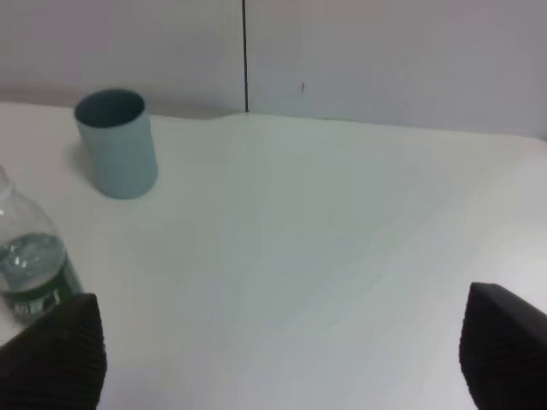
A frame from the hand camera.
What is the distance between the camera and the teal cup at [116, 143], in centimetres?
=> 51.5 centimetres.
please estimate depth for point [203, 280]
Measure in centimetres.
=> 51.6 centimetres.
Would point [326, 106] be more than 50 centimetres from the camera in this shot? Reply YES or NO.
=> YES.
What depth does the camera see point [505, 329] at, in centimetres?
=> 9.7 centimetres.
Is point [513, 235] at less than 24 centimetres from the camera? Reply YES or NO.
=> NO.
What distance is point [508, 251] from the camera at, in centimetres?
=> 56.5 centimetres.
